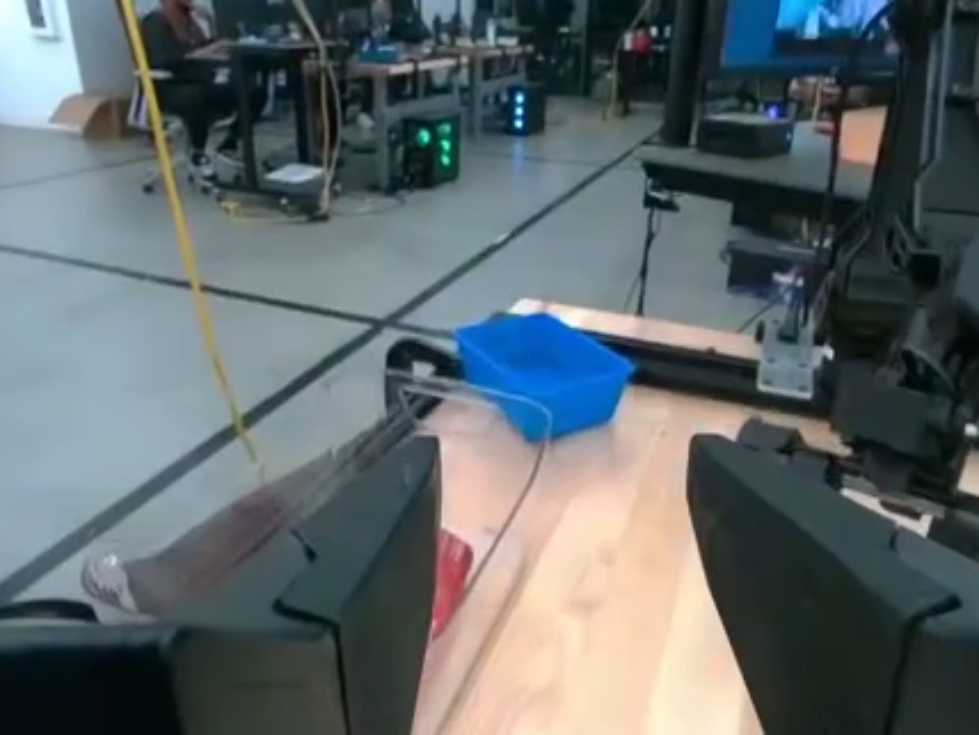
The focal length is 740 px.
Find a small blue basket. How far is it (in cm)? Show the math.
Position in the image: (529, 358)
Opposite edges: (461, 328), (607, 418)
Size in pixels = √((607 − 461)² + (418 − 328)²) = 172 px
Physical size ≈ 16.7 cm
Depth = focal length × physical size ÷ size in pixels = 740 × 16.7 ÷ 172 = 71.8 cm
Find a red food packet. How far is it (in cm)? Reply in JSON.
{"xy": [454, 585], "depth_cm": 45.7}
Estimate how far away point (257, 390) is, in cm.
241.7
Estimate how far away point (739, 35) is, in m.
1.017
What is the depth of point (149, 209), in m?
4.334
